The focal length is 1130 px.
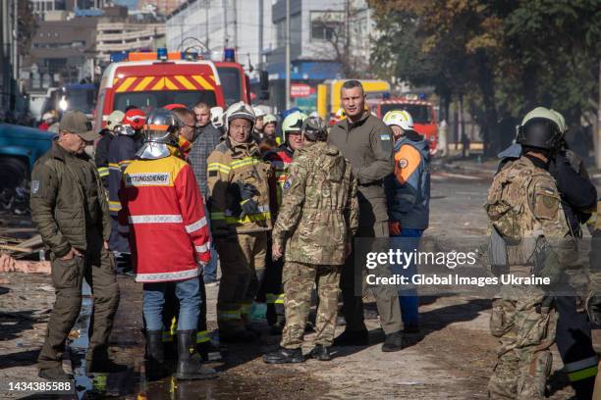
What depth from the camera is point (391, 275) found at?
916 cm

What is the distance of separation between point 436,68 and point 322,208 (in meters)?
47.1

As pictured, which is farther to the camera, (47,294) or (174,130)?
(47,294)

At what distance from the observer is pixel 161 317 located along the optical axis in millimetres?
7969

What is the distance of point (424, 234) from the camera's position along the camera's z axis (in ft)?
57.0

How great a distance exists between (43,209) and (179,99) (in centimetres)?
966

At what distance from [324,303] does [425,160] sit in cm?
194

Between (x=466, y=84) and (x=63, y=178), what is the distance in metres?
51.5

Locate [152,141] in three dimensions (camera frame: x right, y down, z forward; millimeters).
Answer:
(-1027, -406, 7867)

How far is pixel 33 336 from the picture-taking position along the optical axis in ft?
30.7

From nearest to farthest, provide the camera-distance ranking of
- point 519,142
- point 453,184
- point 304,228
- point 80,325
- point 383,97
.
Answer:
point 519,142 < point 304,228 < point 80,325 < point 453,184 < point 383,97

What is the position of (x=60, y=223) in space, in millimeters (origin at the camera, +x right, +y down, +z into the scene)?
(-1632, 157, 7695)

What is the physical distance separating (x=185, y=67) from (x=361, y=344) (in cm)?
907

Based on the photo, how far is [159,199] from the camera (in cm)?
774

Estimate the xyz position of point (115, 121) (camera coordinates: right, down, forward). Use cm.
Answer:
(-202, -86, 1235)

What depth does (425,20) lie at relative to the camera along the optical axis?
1711 inches

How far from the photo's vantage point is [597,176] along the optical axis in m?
34.2

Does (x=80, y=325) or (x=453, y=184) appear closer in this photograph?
(x=80, y=325)

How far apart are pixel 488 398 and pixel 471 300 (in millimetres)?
4209

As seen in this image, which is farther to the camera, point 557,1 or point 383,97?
point 383,97

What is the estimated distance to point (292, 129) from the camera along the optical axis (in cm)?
1048

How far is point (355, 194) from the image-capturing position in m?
8.46

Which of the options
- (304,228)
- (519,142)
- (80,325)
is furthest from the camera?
(80,325)
